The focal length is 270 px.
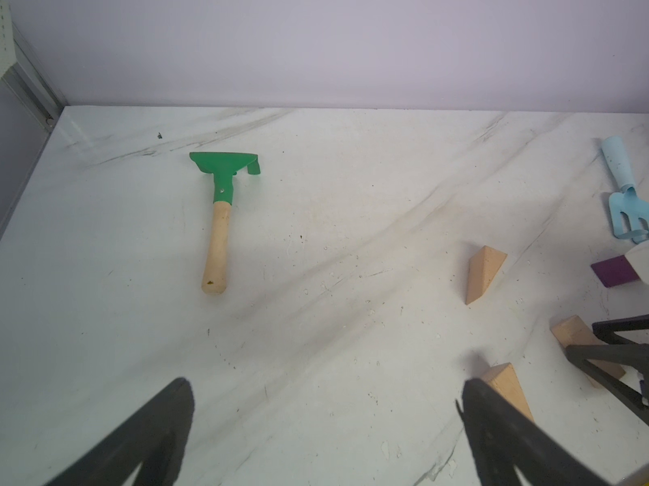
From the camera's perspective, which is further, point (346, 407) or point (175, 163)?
point (175, 163)

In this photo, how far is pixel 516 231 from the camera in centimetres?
34.8

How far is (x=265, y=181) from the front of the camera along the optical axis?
34.5cm

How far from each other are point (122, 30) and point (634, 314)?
695 millimetres

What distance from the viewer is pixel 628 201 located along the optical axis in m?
0.386

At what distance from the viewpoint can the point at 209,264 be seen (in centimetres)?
26.2

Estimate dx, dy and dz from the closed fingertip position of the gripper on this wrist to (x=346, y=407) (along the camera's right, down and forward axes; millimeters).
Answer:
(17, 82, 139)

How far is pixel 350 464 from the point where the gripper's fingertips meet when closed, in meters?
0.167

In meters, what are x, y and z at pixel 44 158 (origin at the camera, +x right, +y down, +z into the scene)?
(-0.328, -0.093, 0.327)

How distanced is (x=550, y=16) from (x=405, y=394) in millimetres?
534

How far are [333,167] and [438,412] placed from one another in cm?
28.3

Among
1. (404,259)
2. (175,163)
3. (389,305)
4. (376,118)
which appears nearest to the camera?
(389,305)

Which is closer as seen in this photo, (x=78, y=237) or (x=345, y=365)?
(x=345, y=365)

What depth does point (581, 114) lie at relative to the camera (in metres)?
0.497

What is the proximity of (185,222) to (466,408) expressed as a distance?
0.990 feet

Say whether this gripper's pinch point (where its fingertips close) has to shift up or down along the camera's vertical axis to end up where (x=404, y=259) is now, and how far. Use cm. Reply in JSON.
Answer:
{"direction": "up", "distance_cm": 3.2}

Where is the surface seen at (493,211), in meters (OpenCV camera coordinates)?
(0.227, -0.039, 0.360)

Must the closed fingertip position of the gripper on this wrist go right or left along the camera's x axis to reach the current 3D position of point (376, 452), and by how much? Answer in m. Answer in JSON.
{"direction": "right", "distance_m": 0.040}

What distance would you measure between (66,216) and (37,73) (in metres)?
0.222

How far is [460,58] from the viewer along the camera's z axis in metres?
0.427

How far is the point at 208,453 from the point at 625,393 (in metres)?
0.352

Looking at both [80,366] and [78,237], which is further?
[78,237]

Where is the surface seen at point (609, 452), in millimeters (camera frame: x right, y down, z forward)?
(251, 173, 236)

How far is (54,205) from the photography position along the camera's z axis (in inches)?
11.80

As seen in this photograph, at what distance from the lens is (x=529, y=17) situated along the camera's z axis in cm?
39.0

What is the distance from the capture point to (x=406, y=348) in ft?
0.865

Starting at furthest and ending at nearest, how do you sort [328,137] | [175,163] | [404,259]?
[328,137] → [175,163] → [404,259]
